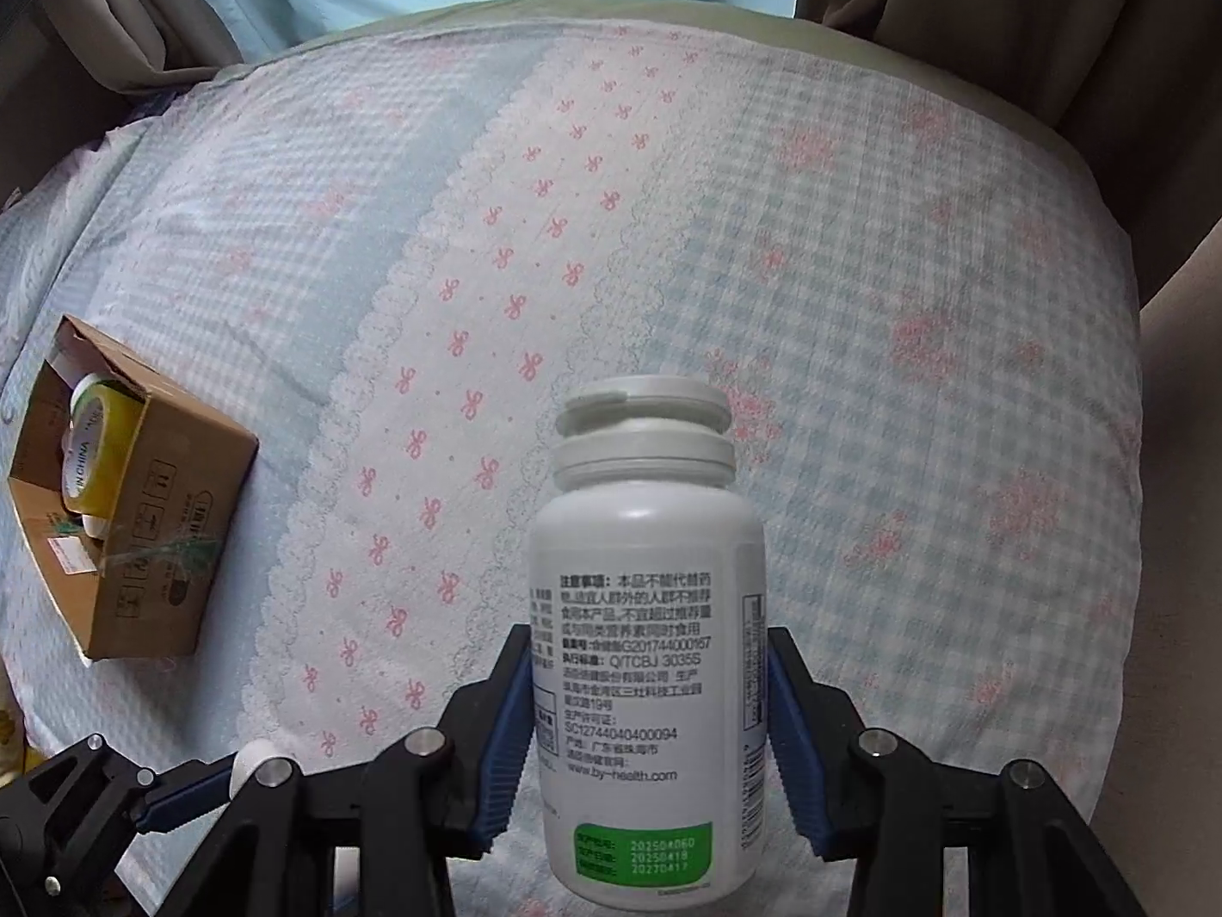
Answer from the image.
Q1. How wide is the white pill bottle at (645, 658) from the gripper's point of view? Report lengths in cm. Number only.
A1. 4.4

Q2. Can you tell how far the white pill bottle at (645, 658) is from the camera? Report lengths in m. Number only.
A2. 0.082

